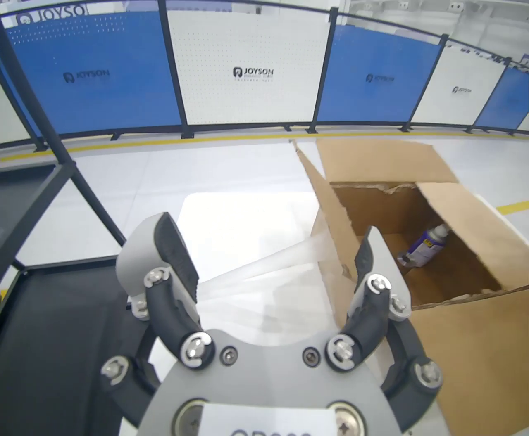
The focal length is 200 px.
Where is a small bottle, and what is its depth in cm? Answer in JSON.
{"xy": [425, 245], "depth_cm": 38.5}
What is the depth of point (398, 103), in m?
2.195
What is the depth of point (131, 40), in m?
1.556
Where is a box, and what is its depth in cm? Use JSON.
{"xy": [381, 160], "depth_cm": 39.8}
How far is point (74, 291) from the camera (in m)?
0.555
